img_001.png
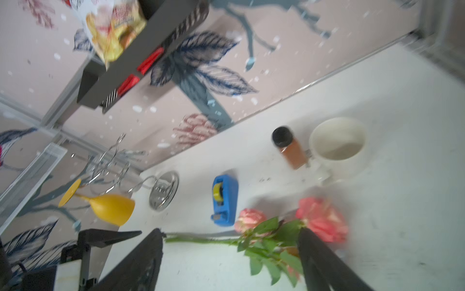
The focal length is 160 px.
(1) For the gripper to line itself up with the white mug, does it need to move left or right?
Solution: right
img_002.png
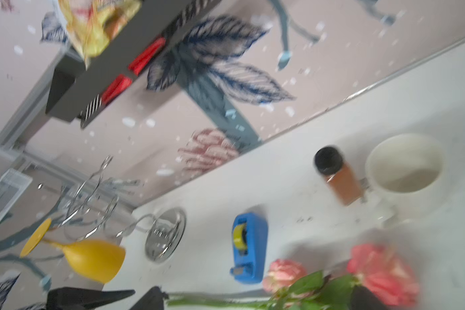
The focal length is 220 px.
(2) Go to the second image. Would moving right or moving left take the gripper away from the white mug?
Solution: left
